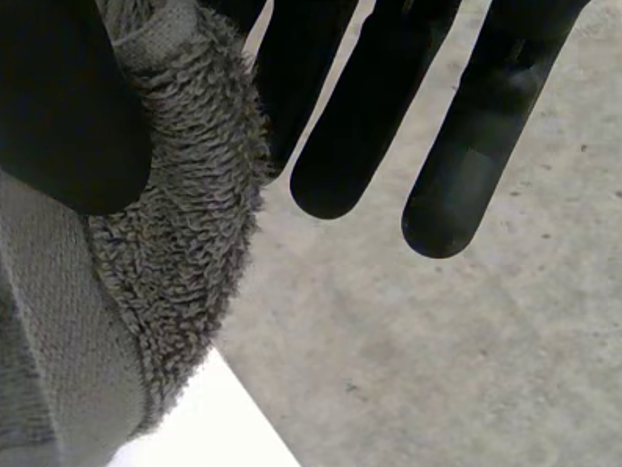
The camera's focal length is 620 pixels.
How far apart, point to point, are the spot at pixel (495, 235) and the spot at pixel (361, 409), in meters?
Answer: 0.241 m.
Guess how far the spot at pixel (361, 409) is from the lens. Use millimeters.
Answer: 702 mm.
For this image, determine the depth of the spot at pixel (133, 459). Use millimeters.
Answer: 482 mm.
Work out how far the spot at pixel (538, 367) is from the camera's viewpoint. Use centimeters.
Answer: 65.8 cm.
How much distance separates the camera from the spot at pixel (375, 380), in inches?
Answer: 27.4 in.
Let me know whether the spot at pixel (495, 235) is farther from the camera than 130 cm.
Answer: Nope.
